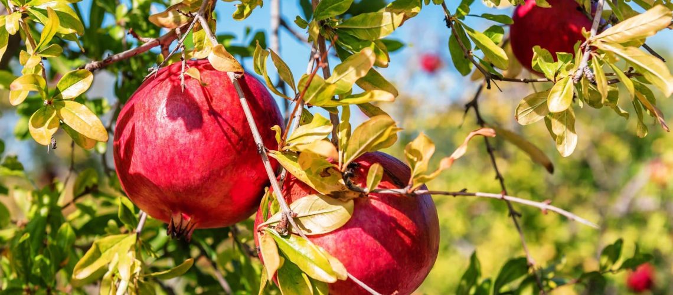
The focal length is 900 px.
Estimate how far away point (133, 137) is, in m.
0.531
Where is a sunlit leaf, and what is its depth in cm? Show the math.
Position in the image: (81, 120)
Endpoints: (54, 101), (107, 138)
Span in the image = sqrt((107 - 54)^2 + (138 - 101)^2) = 65 px
Real span ≈ 3.7 cm
Depth = focal length * real span / span in the image = 900 * 3.7 / 65 = 51.2 cm
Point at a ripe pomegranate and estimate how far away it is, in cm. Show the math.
Position in the image: (195, 148)
Endpoints: (174, 235), (212, 66)
Span in the image = sqrt((212 - 174)^2 + (235 - 66)^2) = 173 px
Real span ≈ 10.1 cm
Depth = focal length * real span / span in the image = 900 * 10.1 / 173 = 52.5 cm
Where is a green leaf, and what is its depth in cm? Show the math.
Position in the image: (317, 213)
Endpoints: (260, 224), (352, 211)
Span in the image = sqrt((352 - 260)^2 + (224 - 211)^2) = 93 px
Real span ≈ 5.1 cm
Depth = focal length * real span / span in the image = 900 * 5.1 / 93 = 49.4 cm
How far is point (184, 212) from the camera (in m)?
0.545
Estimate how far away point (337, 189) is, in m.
0.494
